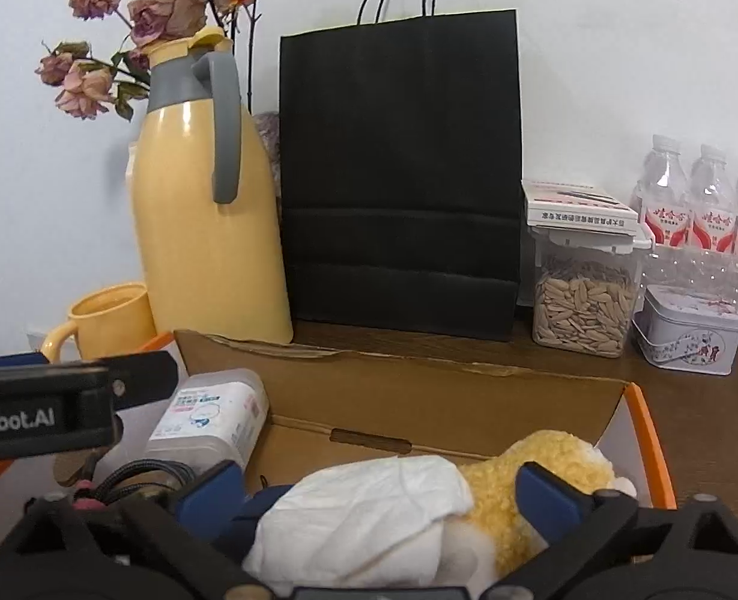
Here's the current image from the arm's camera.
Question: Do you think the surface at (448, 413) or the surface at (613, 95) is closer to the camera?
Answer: surface at (448, 413)

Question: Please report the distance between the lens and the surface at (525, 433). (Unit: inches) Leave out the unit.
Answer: 10.0

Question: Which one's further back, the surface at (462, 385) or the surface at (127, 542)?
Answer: surface at (462, 385)

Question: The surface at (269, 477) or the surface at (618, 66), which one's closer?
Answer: surface at (269, 477)

